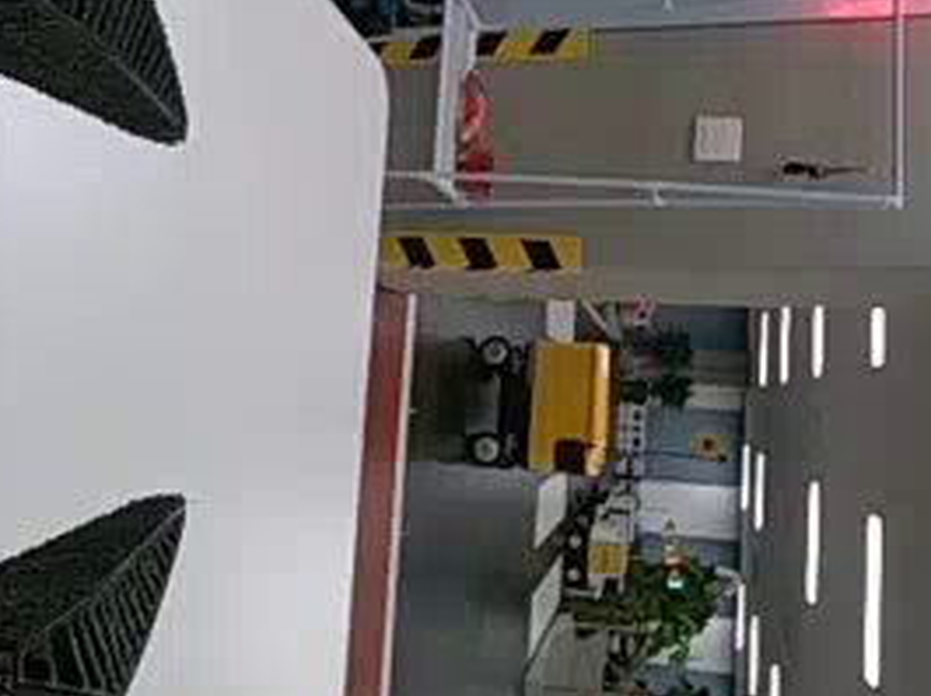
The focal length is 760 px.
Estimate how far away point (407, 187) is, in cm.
229.1
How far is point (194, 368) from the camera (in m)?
0.406
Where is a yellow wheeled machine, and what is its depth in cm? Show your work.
Position in the image: (554, 428)
Opposite edges: (535, 470), (547, 341)
Size in the image = √((547 − 535)² + (470 − 341)²) = 130 px
Real size ≈ 71.3 cm
Depth = focal length × real size ÷ size in the image = 760 × 71.3 ÷ 130 = 416.8 cm
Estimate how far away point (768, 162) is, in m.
2.067
